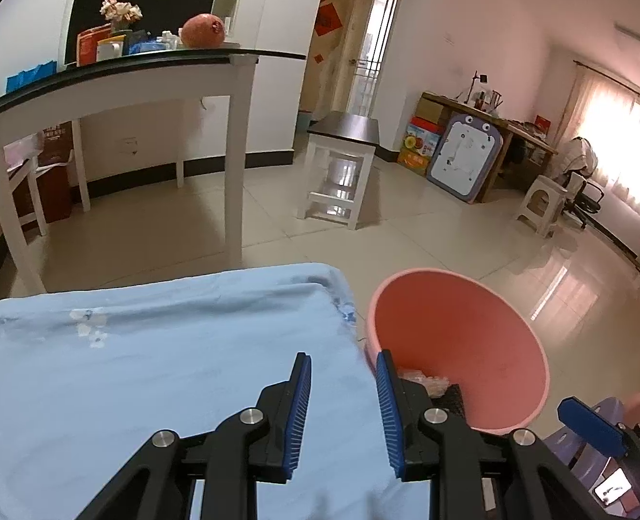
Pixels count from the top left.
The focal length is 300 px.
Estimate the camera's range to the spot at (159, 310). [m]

0.268 metres.

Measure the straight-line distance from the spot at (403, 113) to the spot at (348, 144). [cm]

155.3 centimetres.

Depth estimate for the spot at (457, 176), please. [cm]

216.2 centimetres.

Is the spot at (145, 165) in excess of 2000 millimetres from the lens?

No.

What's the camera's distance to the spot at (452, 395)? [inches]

14.8 inches.

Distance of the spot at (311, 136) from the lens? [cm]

120.6 centimetres.

